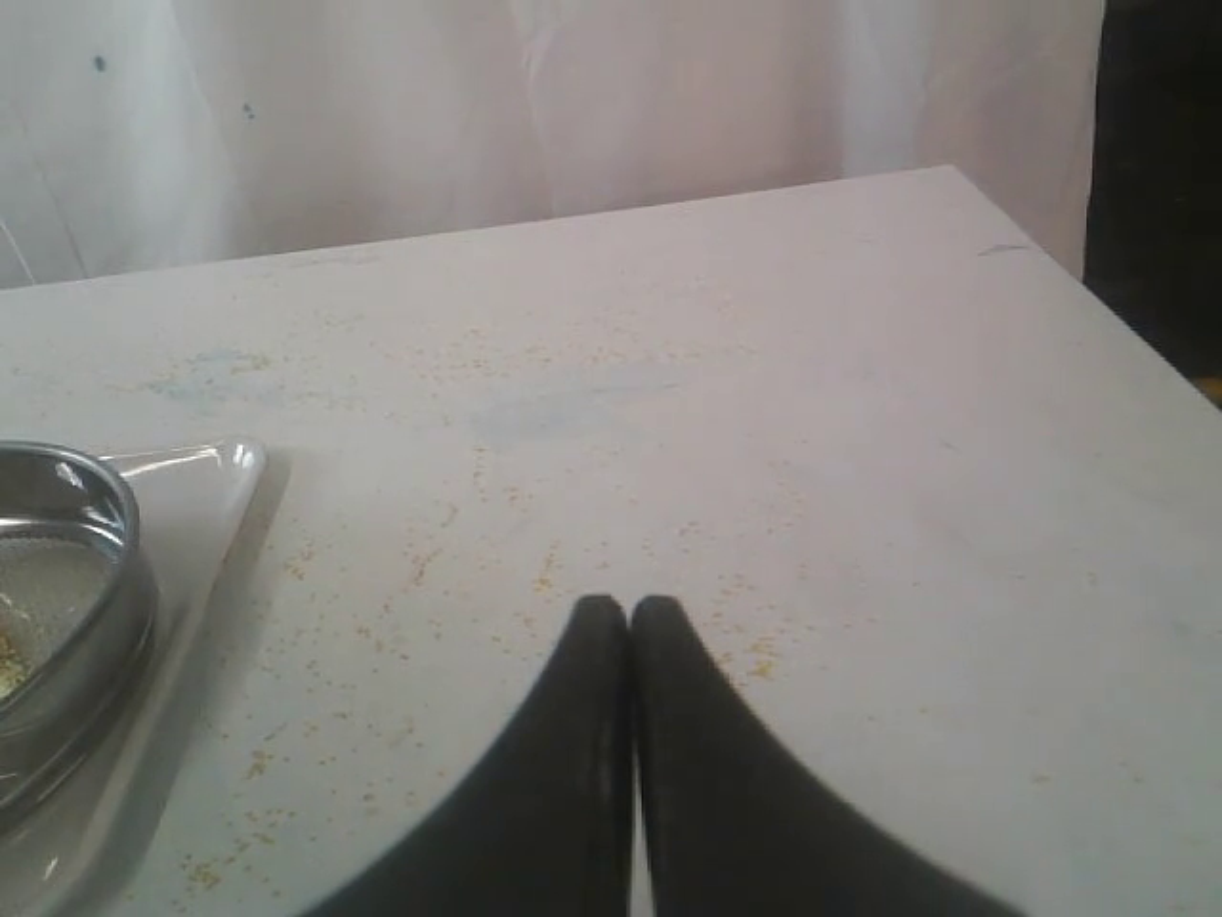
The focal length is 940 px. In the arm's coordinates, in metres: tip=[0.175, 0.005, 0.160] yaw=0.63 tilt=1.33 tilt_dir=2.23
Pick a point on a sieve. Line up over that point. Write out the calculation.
Sieve: pixel (83, 562)
Where the gripper would land: below the image
Offset right in the image ~ -0.241 m
Offset up in the image ~ 0.221 m
Image right, in the arm's axes = (cos(yaw), sin(yaw)) = (cos(0.63), sin(0.63)) = (0.808, 0.589)
Image up, in the arm's axes = (-sin(yaw), cos(yaw)) = (-0.589, 0.808)
Move = offset right * image right + offset up * image up = -0.241 * (0.808, 0.589) + 0.221 * (-0.589, 0.808) = (-0.325, 0.037) m
Target = tip + move = (0.175, 0.005) + (-0.325, 0.037) = (-0.150, 0.042) m
Distance to move = sqrt((-0.325)**2 + 0.037**2) = 0.327 m
Lined up already (within 0.02 m)? 0.327 >= 0.02, so no
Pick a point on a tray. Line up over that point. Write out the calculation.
Tray: pixel (197, 488)
Where the gripper would land: below the image
Offset right in the image ~ -0.214 m
Offset up in the image ~ 0.276 m
Image right, in the arm's axes = (cos(yaw), sin(yaw)) = (cos(0.63), sin(0.63)) = (0.808, 0.589)
Image up, in the arm's axes = (-sin(yaw), cos(yaw)) = (-0.589, 0.808)
Move = offset right * image right + offset up * image up = -0.214 * (0.808, 0.589) + 0.276 * (-0.589, 0.808) = (-0.335, 0.097) m
Target = tip + move = (0.175, 0.005) + (-0.335, 0.097) = (-0.160, 0.102) m
Distance to move = sqrt((-0.335)**2 + 0.097**2) = 0.349 m
Lined up already (within 0.02 m)? 0.349 >= 0.02, so no
